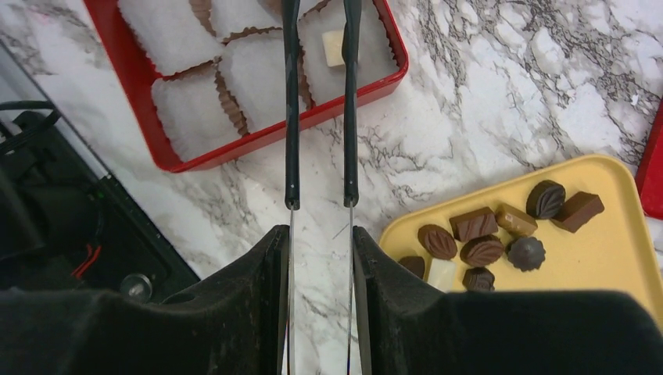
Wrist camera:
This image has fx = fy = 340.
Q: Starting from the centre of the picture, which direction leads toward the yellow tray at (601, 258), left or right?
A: right
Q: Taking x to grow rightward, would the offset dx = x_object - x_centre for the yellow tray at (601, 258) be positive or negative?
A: positive
